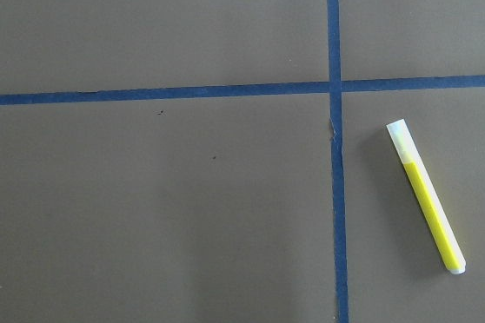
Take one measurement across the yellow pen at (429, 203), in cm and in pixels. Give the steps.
Actual span: about 13.2 cm
Opposite edges: (395, 122), (459, 273)
Span in the image = sqrt((459 - 395)^2 + (273 - 122)^2) = 164 px
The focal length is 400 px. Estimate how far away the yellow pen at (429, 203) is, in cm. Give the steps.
Depth = focal length * actual span / span in the image = 400 * 13.2 / 164 = 32.2 cm
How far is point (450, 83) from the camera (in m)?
0.344
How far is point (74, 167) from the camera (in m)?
0.373
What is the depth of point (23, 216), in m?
0.375
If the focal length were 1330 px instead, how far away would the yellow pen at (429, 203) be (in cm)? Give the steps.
Depth = focal length * actual span / span in the image = 1330 * 13.2 / 164 = 107.0 cm
